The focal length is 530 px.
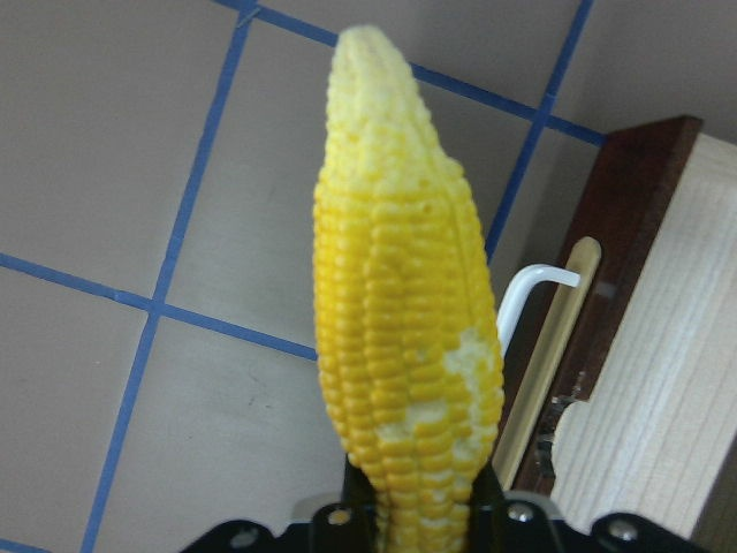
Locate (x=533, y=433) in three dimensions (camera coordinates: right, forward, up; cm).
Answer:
(8.7, 28.6, -8.3)

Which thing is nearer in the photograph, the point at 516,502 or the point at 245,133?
the point at 516,502

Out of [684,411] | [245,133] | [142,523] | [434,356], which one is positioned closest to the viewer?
[434,356]

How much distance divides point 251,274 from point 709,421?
0.339 metres

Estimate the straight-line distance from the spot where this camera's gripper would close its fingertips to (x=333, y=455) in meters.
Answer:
0.318

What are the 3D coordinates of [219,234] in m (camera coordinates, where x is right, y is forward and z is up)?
(-0.121, 0.424, 0.035)

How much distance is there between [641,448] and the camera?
340 millimetres

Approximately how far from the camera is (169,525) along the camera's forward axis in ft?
1.515

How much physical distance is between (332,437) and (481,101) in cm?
30.3

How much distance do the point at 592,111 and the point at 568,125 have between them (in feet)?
0.073

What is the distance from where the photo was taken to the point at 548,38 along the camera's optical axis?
41.6cm

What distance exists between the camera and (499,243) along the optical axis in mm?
440

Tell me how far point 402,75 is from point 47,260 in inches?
15.74

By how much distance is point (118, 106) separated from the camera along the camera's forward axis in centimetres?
40.4

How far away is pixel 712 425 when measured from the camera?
0.340 m

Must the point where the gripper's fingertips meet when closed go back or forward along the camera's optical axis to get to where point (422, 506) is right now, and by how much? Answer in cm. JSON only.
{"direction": "back", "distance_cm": 3.9}

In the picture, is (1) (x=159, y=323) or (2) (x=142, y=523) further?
(2) (x=142, y=523)

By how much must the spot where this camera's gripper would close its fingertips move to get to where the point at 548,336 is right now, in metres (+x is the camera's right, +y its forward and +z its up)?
(0.084, 0.132, 0.026)

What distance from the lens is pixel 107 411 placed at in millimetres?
442

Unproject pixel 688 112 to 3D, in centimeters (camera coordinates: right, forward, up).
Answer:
(25.7, 43.3, 13.5)

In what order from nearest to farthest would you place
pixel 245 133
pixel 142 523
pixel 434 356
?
pixel 434 356
pixel 245 133
pixel 142 523

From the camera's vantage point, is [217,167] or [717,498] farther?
[217,167]

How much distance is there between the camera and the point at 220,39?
1.313ft

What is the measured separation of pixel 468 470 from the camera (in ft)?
0.406

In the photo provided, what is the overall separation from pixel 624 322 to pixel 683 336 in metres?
0.040

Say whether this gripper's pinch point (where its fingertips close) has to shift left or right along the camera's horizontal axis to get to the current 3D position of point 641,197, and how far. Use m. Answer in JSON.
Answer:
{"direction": "right", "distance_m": 0.116}

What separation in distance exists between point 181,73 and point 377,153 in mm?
350
